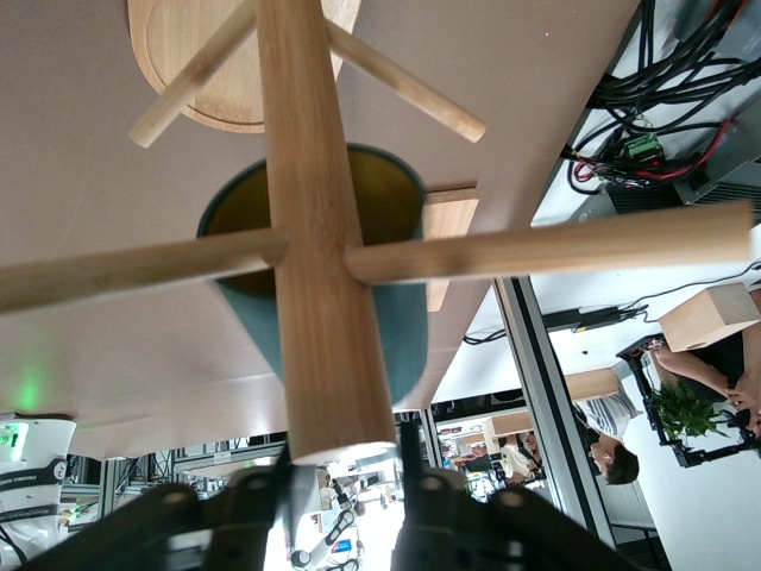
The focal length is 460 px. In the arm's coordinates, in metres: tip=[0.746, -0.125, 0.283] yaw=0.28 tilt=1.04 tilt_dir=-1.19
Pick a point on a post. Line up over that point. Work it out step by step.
Post: pixel (316, 237)
Spot straight below the gripper: above the image
Error right in the image ≈ 0.003 m
Error up in the image ≈ 0.077 m (as if seen from straight overhead; perspective puts the point's pixel below the landing spot)
Image right, in the arm's axes = (cos(yaw), sin(yaw)) = (cos(0.28), sin(0.28)) = (0.961, 0.276)
Image up, in the arm's axes = (-sin(yaw), cos(yaw)) = (-0.276, 0.961)
Move = error right · image right + error up · image up = 0.003 · (0.961, 0.276) + 0.077 · (-0.276, 0.961) = (-0.018, 0.075) m
New position = tip + move = (0.746, -0.125) + (-0.018, 0.075) = (0.728, -0.050) m
Length of the move = √((-0.018)² + 0.075²) = 0.077 m
Lined up before the move (within 0.02 m)? 0.077 ≥ 0.02, so no
